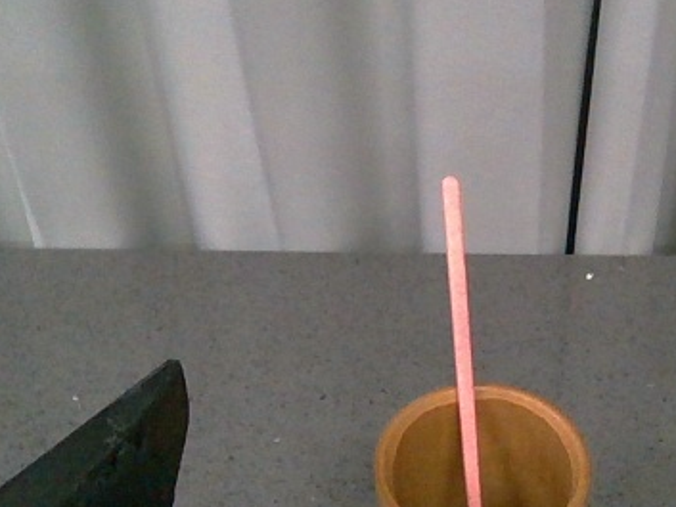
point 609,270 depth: 23.6 inches
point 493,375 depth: 20.1 inches
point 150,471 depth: 3.6 inches
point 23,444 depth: 19.8 inches
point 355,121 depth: 24.0 inches
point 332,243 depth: 26.2 inches
